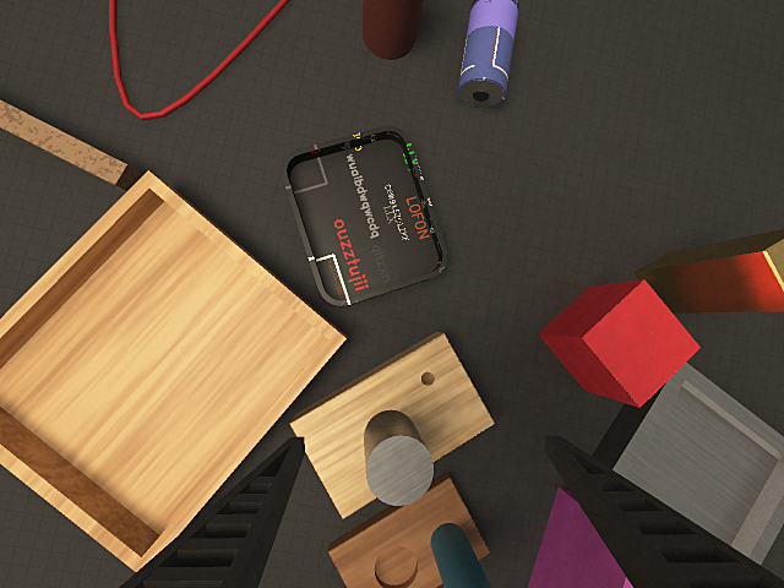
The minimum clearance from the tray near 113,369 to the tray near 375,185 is 7 mm.
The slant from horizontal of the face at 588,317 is 90 degrees.
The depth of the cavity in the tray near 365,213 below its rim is 10 mm.
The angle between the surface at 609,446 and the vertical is 0 degrees.
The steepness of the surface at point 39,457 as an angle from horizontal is 90 degrees.
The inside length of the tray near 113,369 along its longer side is 124 mm.
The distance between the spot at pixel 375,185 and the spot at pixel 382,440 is 131 mm.
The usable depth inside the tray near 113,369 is 16 mm.
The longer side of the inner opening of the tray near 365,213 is 79 mm.
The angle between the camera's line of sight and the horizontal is 83 degrees.
